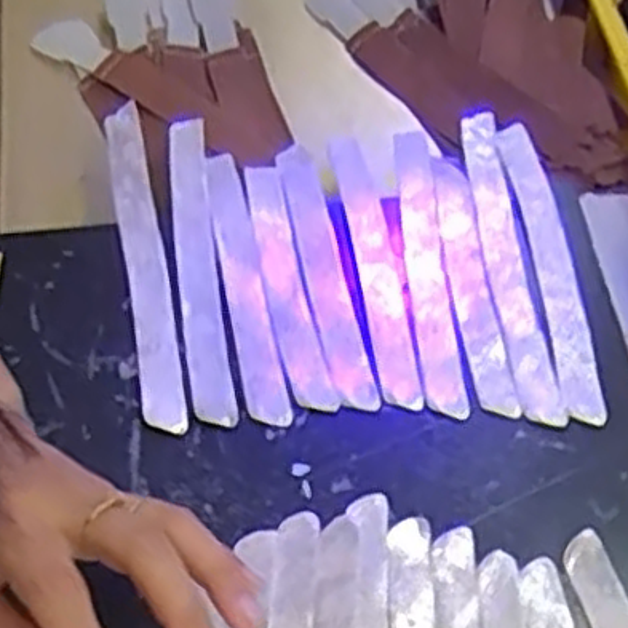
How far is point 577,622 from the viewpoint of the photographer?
0.402m

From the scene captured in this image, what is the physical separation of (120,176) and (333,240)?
0.115 m

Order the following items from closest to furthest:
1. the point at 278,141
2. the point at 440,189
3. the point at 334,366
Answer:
the point at 334,366
the point at 440,189
the point at 278,141

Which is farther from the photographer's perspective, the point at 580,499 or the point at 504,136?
the point at 504,136

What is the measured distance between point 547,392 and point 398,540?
10.1 centimetres

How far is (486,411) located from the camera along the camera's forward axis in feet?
1.497

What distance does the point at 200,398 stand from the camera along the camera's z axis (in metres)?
0.454

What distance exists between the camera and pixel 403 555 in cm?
41.6

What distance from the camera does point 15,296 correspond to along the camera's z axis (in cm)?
48.9

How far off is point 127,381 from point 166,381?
1.8 cm

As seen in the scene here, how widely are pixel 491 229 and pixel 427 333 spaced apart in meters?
0.074

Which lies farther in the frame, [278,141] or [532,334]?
[278,141]

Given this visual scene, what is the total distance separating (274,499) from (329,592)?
0.048m

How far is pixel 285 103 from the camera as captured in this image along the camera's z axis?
621 mm

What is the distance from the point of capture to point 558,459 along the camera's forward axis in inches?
17.46

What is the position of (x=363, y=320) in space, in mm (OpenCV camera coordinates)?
(23, 3, 482)

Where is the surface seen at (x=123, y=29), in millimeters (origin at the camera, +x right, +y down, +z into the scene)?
(-116, -173, 643)

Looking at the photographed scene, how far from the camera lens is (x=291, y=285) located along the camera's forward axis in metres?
0.492

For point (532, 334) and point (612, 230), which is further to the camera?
point (612, 230)

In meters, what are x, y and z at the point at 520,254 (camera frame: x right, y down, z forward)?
(0.102, -0.029, 0.506)

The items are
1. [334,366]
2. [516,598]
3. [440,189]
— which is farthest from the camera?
[440,189]

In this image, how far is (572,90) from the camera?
23.79 inches

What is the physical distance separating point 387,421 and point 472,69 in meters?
0.256
